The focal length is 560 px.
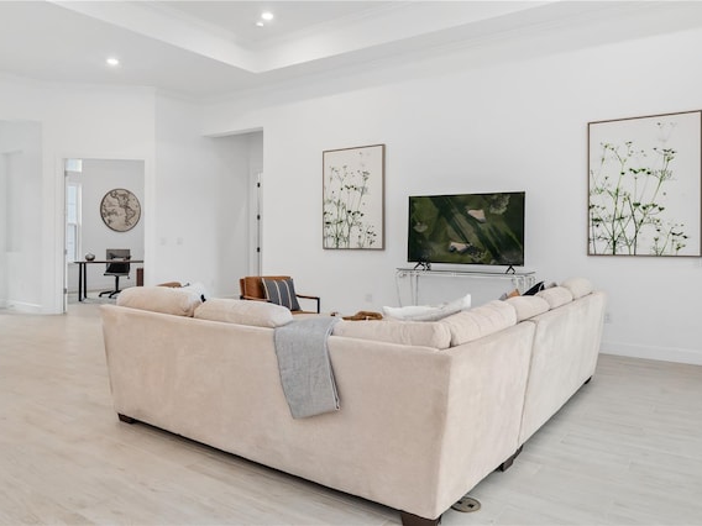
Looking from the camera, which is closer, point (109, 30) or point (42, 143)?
point (109, 30)

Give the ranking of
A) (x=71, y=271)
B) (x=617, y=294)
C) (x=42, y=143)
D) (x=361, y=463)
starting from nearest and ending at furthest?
(x=361, y=463) → (x=617, y=294) → (x=42, y=143) → (x=71, y=271)

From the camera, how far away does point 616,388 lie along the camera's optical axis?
426 centimetres

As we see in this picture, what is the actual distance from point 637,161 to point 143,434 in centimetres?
480

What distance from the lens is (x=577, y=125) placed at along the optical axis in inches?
220

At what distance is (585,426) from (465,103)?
13.1 feet

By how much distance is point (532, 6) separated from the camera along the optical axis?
5.29m

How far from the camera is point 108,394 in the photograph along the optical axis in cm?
393

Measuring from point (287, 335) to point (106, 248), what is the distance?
10.2 metres

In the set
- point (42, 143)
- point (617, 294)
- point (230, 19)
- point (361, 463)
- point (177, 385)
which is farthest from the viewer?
point (42, 143)

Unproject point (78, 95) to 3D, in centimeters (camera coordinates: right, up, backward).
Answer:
(-389, 239, -794)

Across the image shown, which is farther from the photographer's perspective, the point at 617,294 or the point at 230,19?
the point at 230,19

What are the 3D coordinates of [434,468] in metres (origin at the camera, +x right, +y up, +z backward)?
(0.31, -0.75, -2.06)

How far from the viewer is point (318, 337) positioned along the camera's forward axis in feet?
7.57

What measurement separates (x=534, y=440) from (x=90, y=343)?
4618 mm

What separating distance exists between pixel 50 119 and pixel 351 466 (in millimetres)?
7567

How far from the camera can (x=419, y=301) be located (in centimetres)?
668

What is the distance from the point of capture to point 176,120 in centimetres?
847

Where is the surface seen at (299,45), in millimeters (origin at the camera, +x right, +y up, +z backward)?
(-636, 2702, -6940)

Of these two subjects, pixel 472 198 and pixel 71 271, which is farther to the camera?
pixel 71 271

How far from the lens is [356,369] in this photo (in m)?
2.21

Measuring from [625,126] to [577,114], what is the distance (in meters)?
0.47

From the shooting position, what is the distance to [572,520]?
224cm
